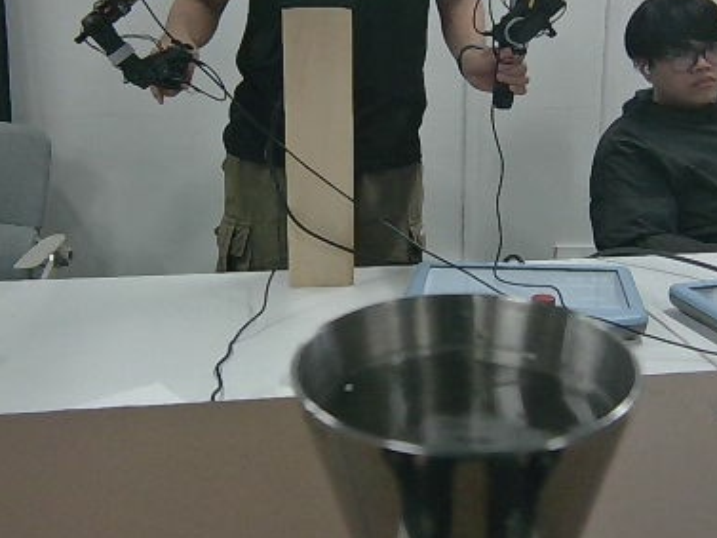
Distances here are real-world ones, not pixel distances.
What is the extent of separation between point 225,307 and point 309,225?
165 mm

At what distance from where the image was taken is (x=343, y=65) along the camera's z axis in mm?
1197

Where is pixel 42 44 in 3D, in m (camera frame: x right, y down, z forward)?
(-0.861, -0.613, 2.409)

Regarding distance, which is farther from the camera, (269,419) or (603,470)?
(269,419)

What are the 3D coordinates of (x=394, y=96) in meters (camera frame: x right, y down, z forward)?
(0.066, -0.314, 1.585)

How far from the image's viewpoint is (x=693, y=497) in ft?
1.73

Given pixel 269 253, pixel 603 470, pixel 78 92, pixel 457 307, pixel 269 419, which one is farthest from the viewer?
pixel 78 92

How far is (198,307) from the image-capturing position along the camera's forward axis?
1.20 m

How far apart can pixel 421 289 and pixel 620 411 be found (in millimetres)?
946

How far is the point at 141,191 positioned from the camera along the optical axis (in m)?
2.54

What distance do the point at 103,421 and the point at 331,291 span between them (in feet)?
2.08

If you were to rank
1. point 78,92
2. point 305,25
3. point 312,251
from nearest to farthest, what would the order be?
point 305,25, point 312,251, point 78,92

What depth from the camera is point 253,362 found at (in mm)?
1011

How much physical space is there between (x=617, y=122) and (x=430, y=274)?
33.40 inches

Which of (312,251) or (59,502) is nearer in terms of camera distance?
(59,502)

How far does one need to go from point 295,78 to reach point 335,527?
2.636ft

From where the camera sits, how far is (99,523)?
514 millimetres

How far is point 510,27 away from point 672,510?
2.990ft

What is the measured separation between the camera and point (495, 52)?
1362 mm

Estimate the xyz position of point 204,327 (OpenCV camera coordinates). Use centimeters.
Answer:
(-19.1, 7.2, 111.7)

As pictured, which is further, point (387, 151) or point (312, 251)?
point (387, 151)

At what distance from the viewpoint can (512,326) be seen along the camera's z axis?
0.25 meters

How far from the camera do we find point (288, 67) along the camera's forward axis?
1.19m
